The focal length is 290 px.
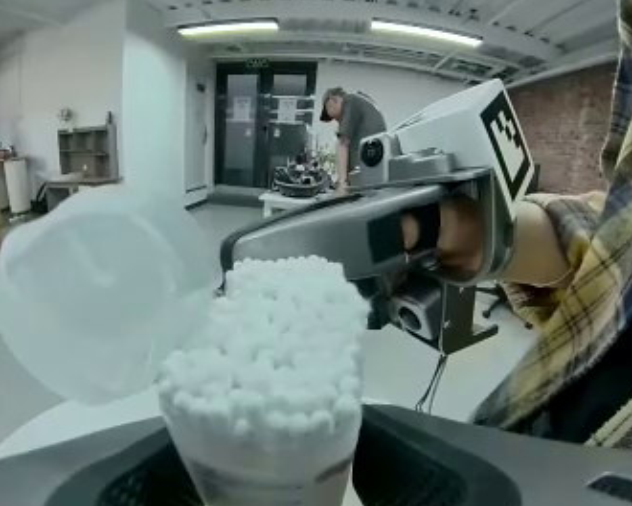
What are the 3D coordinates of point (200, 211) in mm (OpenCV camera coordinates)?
(-1829, -678, 4355)

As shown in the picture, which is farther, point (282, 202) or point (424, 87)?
point (424, 87)

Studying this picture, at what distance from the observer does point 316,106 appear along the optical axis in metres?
4.96

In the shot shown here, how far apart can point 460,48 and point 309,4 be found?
2146 mm

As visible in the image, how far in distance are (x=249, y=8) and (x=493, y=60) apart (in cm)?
335.7

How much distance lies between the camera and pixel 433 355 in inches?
68.44

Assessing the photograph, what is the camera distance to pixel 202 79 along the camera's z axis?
4253 mm

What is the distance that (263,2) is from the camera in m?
2.82

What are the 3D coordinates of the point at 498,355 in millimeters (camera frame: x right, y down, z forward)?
(1271, 679, 1786)

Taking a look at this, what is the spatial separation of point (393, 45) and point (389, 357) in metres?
4.17

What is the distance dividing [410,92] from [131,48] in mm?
4328

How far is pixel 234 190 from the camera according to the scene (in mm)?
5290

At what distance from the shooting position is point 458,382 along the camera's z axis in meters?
1.52

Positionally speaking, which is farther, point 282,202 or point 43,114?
point 43,114

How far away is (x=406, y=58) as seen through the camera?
163.74 inches

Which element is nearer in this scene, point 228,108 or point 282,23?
point 282,23

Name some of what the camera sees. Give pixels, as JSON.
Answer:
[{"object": "clear container", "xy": [269, 453]}]

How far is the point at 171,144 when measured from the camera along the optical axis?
3763mm
